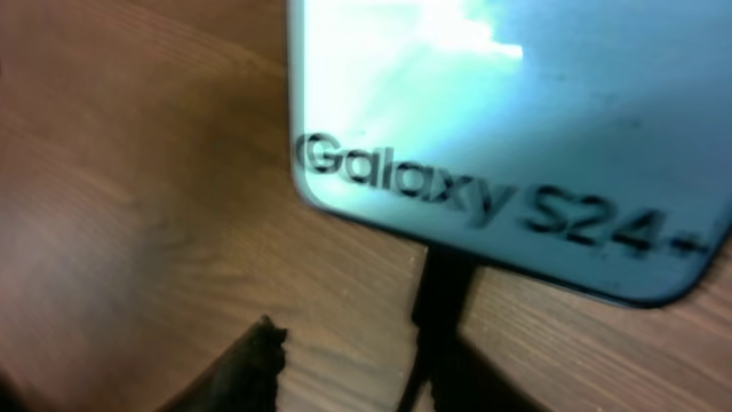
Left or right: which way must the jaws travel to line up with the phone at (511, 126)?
Right
